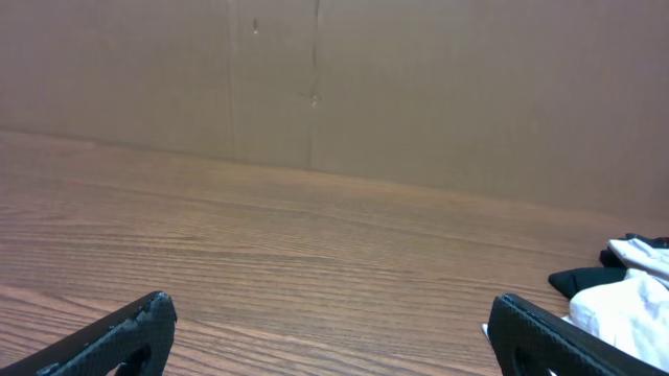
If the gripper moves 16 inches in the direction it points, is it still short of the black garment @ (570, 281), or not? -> No
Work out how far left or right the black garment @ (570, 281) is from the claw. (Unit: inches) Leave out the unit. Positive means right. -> +10.6
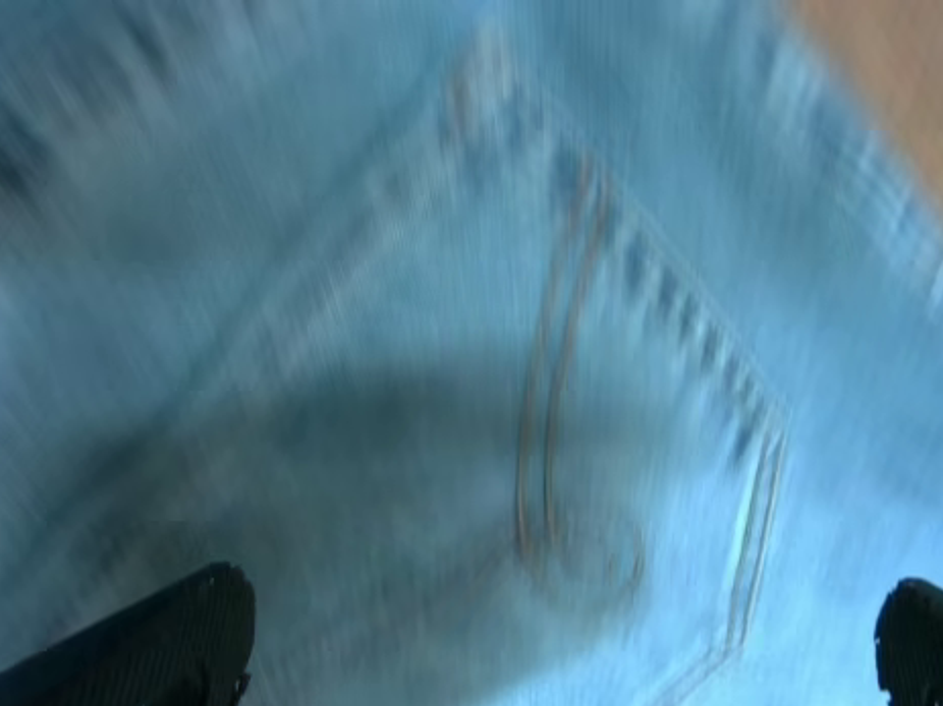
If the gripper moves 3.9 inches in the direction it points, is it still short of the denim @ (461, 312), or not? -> No
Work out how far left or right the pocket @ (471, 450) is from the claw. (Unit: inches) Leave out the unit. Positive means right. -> -0.9
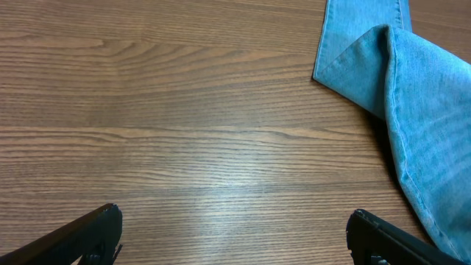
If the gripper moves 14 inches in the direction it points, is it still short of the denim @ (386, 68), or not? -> No
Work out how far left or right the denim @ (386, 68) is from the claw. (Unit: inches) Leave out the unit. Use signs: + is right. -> +7.5
